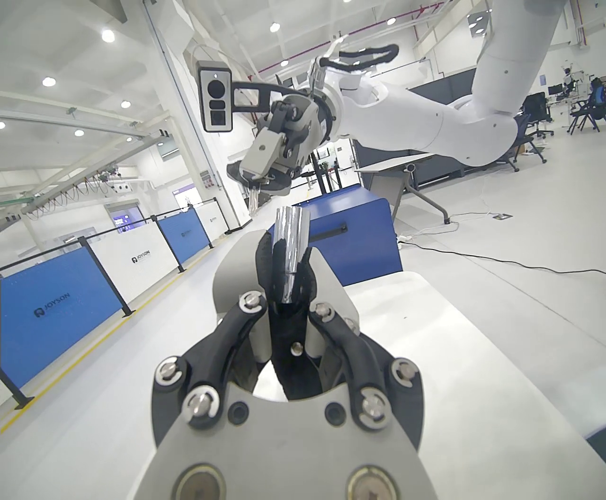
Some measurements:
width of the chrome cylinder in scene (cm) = 1.6
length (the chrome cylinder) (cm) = 5.2
